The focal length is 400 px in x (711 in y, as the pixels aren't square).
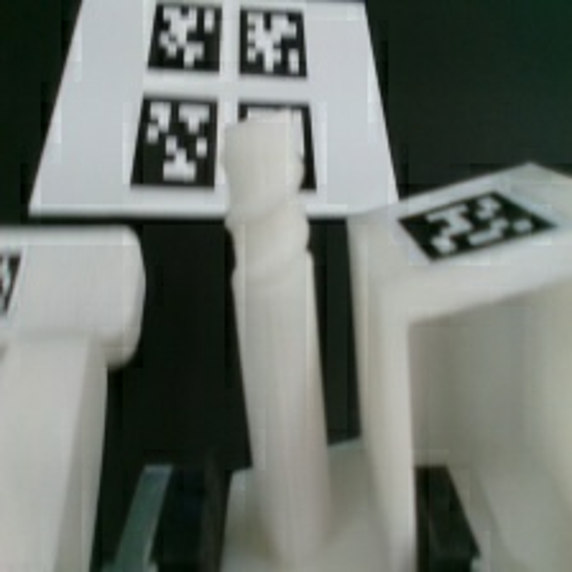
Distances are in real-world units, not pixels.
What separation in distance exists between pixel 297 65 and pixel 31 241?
0.583ft

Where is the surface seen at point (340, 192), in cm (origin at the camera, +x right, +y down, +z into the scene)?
(3.1, -3.0, 24.5)

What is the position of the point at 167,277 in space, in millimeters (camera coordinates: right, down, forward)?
(-65, -1, 214)

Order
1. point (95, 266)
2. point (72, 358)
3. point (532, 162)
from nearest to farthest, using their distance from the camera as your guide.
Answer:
point (72, 358)
point (95, 266)
point (532, 162)

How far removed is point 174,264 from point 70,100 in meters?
0.106

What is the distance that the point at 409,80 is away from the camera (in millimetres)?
291

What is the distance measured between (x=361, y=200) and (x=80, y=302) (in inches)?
6.06

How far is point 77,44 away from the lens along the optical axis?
279 mm

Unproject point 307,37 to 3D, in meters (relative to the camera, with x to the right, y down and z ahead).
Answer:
(0.013, -0.103, 0.302)

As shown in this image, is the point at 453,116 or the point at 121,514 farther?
the point at 453,116

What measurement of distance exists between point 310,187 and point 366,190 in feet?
0.113

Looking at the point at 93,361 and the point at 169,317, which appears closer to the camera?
the point at 93,361

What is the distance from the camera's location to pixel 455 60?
305 millimetres

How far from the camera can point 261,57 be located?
0.288 metres

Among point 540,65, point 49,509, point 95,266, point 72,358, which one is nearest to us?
point 49,509

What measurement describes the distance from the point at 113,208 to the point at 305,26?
160 mm

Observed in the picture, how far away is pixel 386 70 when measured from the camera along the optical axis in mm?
294

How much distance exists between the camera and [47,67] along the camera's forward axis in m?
0.269

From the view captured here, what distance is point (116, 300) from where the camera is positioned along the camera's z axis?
180 millimetres

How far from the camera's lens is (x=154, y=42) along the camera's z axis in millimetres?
286

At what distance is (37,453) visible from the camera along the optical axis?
0.472 feet

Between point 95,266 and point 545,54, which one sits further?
point 545,54

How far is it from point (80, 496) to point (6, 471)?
2.5cm
